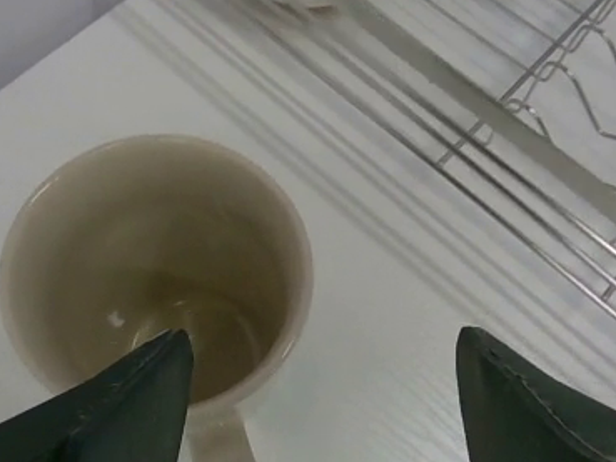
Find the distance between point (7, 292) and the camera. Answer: 18.6 centimeters
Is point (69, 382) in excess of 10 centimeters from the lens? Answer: yes
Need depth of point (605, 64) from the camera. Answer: 41.1 centimeters
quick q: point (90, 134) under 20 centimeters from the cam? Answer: no
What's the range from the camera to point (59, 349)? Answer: 19.7 centimeters
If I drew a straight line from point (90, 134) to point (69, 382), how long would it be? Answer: 21.4 centimeters
